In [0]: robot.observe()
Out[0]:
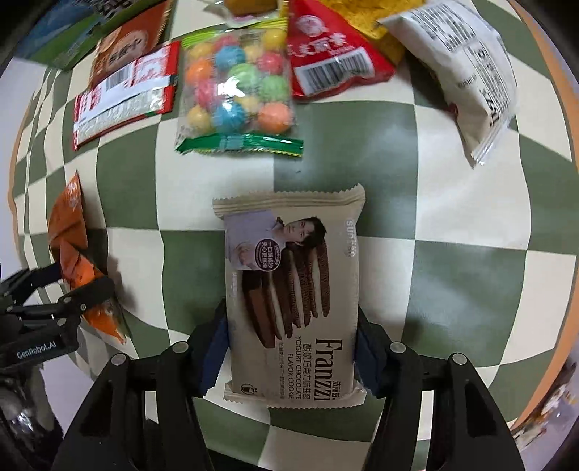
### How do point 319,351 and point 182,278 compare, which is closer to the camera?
point 319,351

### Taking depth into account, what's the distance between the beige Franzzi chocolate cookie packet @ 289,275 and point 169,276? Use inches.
4

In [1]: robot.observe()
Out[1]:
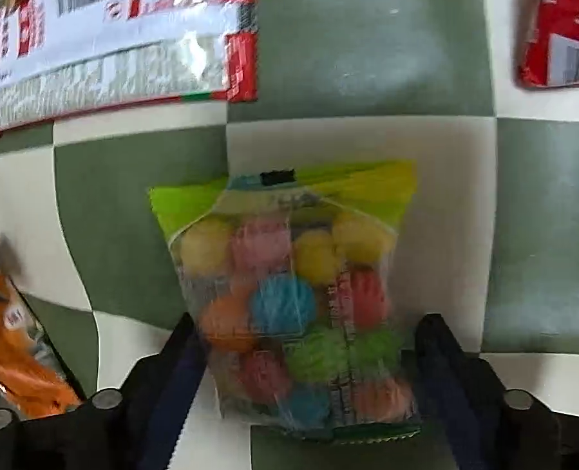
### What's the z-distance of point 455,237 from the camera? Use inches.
4

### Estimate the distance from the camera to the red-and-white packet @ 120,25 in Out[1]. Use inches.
4

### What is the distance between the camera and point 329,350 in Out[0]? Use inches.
4

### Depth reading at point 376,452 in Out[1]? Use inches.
5

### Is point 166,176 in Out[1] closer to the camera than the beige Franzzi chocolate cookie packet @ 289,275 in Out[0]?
No

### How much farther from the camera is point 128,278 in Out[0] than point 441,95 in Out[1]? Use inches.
2

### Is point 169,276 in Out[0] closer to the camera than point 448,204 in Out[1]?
No

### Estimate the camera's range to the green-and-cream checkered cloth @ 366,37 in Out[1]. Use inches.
4

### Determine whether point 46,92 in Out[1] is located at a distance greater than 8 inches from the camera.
No

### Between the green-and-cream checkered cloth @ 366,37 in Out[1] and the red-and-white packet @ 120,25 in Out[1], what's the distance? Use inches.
3

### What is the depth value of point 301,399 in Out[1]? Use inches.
4

